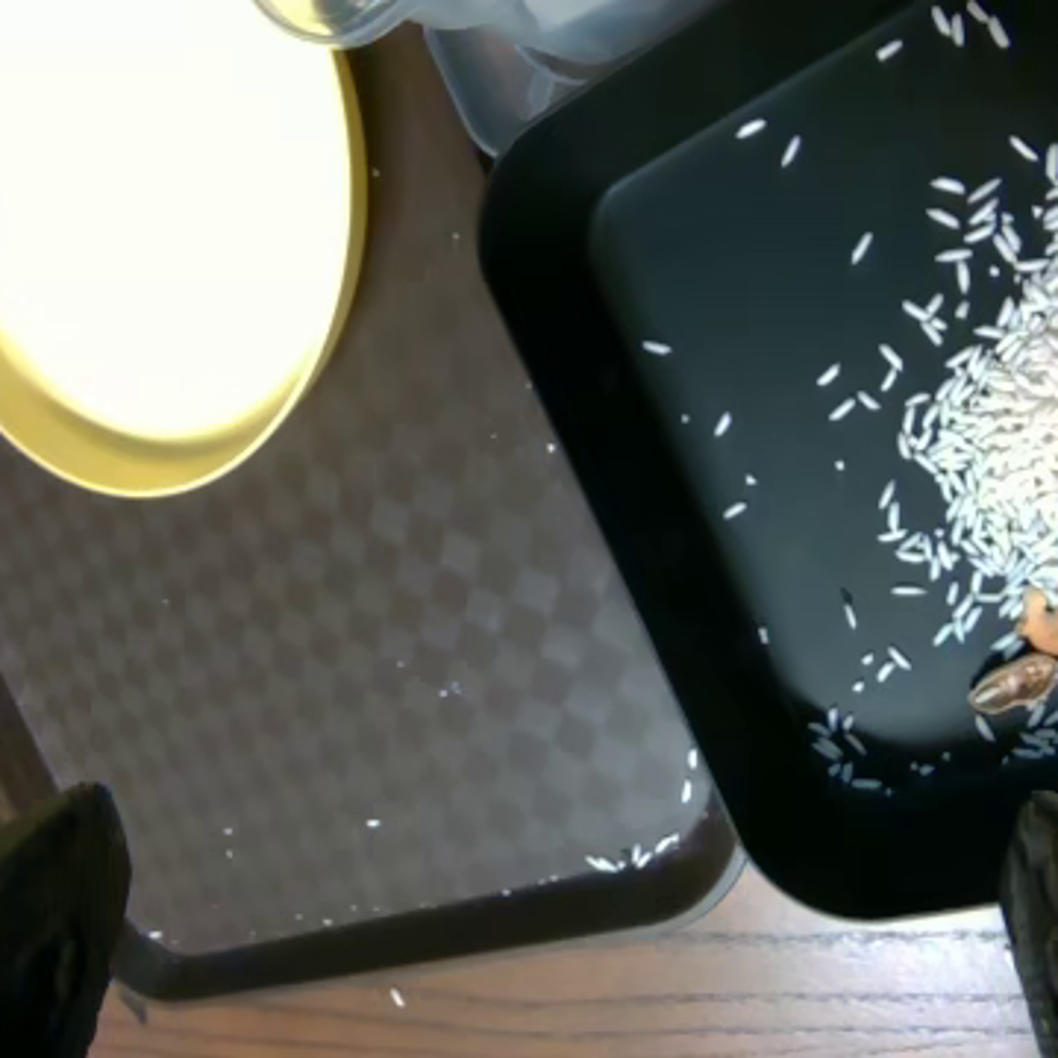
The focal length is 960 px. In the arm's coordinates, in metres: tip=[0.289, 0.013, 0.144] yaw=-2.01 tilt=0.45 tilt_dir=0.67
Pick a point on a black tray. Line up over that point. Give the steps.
Black tray: at (662, 239)
Spot straight below the gripper: (812, 532)
Offset right in the picture ≈ -0.039 m
Offset up in the picture ≈ 0.070 m
Picture right, in the arm's axes = (cos(yaw), sin(yaw)) = (cos(-2.01), sin(-2.01)) = (-0.425, -0.905)
Picture up, in the arm's axes = (-sin(yaw), cos(yaw)) = (0.905, -0.425)
Move = offset right × picture right + offset up × picture up = -0.039 × (-0.425, -0.905) + 0.070 × (0.905, -0.425) = (0.080, 0.006) m
New position = tip + move = (0.289, 0.013) + (0.080, 0.006) = (0.369, 0.019) m
Distance to move = √(0.080² + 0.006²) = 0.080 m
Lined up already (within 0.02 m)? 0.080 ≥ 0.02, so no
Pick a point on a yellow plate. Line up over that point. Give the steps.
Yellow plate: at (127, 148)
Spot straight below the gripper: (812, 532)
Offset right in the picture ≈ -0.210 m
Offset up in the picture ≈ 0.101 m
Picture right, in the arm's axes = (cos(yaw), sin(yaw)) = (cos(-2.01), sin(-2.01)) = (-0.425, -0.905)
Picture up, in the arm's axes = (-sin(yaw), cos(yaw)) = (0.905, -0.425)
Move = offset right × picture right + offset up × picture up = -0.210 × (-0.425, -0.905) + 0.101 × (0.905, -0.425) = (0.181, 0.147) m
New position = tip + move = (0.289, 0.013) + (0.181, 0.147) = (0.470, 0.160) m
Distance to move = √(0.181² + 0.147²) = 0.233 m
Lined up already (within 0.02 m)? 0.233 ≥ 0.02, so no
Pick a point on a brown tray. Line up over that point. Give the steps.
Brown tray: at (315, 648)
Spot straight below the gripper: (812, 532)
Offset right in the picture ≈ -0.154 m
Offset up in the picture ≈ -0.053 m
Picture right, in the arm's axes = (cos(yaw), sin(yaw)) = (cos(-2.01), sin(-2.01)) = (-0.425, -0.905)
Picture up, in the arm's axes = (-sin(yaw), cos(yaw)) = (0.905, -0.425)
Move = offset right × picture right + offset up × picture up = -0.154 × (-0.425, -0.905) + (-0.053) × (0.905, -0.425) = (0.017, 0.162) m
New position = tip + move = (0.289, 0.013) + (0.017, 0.162) = (0.306, 0.175) m
Distance to move = √(0.017² + 0.162²) = 0.163 m
Lined up already (within 0.02 m)? 0.163 ≥ 0.02, so no
